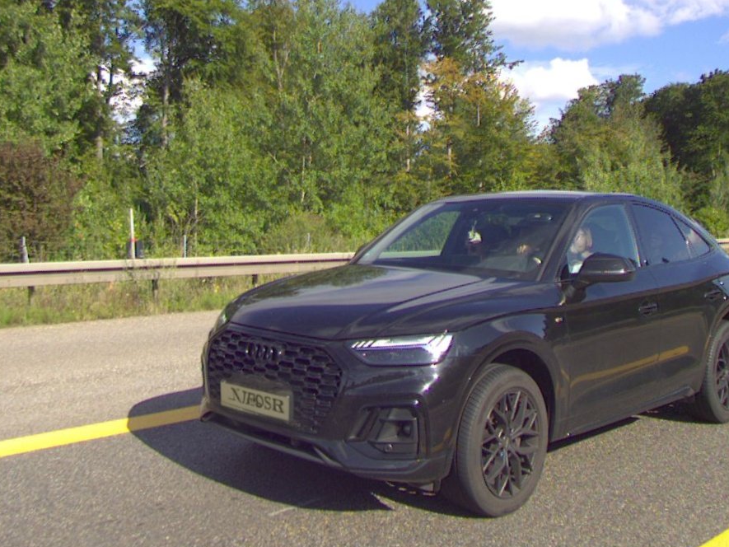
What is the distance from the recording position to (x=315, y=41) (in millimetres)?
28225

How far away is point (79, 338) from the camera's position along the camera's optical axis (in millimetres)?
8888

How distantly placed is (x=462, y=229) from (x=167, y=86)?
5491cm

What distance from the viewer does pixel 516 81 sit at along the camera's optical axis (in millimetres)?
69865

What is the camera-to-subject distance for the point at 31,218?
18572mm

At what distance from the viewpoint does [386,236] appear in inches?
234

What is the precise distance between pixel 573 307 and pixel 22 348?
5.84 meters

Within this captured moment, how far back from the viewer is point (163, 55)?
188ft

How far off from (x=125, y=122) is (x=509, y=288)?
6052 centimetres

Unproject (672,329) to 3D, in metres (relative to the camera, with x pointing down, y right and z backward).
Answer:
(0.33, 1.95, -5.54)

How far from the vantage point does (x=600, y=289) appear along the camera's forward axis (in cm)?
492

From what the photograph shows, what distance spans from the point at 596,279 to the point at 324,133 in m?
23.6

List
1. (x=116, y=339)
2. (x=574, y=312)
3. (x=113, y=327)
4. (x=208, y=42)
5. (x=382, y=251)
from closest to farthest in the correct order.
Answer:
(x=574, y=312) → (x=382, y=251) → (x=116, y=339) → (x=113, y=327) → (x=208, y=42)

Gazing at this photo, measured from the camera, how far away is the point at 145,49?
6614cm

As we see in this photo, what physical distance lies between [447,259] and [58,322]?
5775 mm

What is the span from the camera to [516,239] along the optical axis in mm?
6501

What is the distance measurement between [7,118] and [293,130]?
10.6 metres

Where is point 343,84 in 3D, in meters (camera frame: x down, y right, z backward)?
(-6.47, -0.75, -28.84)

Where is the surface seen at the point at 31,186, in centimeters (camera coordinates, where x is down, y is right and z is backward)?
(-197, -793, -1865)

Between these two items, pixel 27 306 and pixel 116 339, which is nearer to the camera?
pixel 116 339

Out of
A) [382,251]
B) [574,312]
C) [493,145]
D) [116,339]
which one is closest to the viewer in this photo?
[574,312]

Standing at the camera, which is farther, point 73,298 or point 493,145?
point 493,145
